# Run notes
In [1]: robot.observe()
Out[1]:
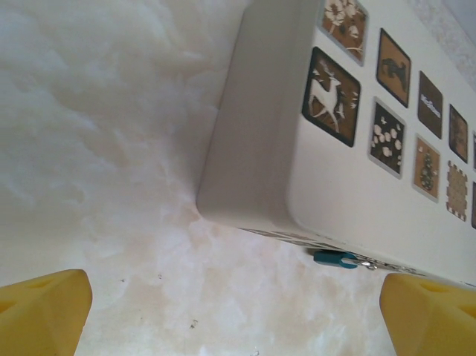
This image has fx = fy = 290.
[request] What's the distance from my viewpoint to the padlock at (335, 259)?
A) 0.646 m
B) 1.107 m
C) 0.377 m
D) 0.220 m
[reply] D) 0.220 m
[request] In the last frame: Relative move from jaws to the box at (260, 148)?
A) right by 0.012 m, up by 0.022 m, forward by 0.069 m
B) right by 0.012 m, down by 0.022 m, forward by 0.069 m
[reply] A) right by 0.012 m, up by 0.022 m, forward by 0.069 m
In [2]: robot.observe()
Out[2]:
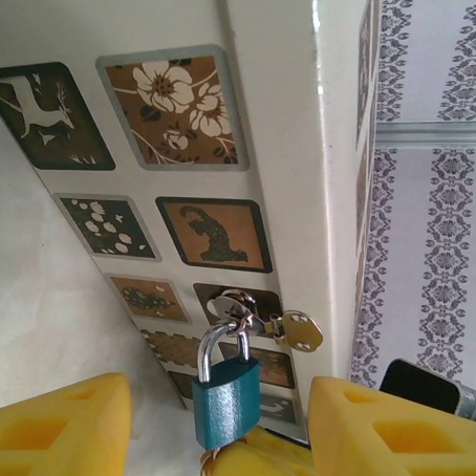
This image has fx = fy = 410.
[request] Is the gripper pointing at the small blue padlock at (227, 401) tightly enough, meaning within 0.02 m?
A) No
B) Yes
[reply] A) No
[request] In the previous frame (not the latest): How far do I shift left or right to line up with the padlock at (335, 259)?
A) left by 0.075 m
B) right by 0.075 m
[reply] B) right by 0.075 m
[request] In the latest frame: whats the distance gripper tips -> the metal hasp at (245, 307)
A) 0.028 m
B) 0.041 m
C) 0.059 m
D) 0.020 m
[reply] B) 0.041 m
